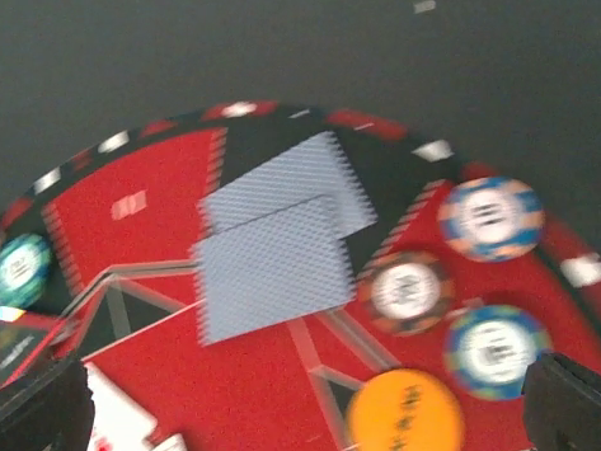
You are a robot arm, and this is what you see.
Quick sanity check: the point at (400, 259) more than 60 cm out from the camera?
No
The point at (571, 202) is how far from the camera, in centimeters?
Approx. 24.5 cm
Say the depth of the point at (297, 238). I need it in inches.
Approx. 10.9 in
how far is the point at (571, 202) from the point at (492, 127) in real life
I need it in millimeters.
Approx. 56 mm
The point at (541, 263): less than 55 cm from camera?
Yes
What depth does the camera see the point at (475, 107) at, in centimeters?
Approx. 27.5 cm
